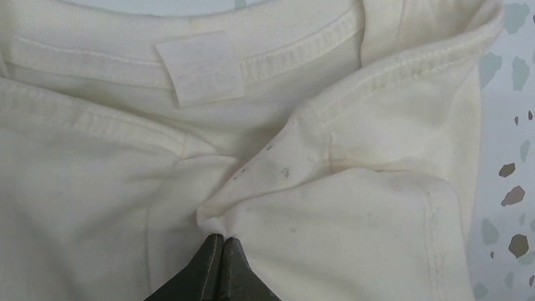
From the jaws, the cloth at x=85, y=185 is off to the left as seen in the photo.
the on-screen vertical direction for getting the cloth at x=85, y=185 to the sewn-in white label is up
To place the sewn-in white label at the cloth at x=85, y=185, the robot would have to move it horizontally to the left in the image.
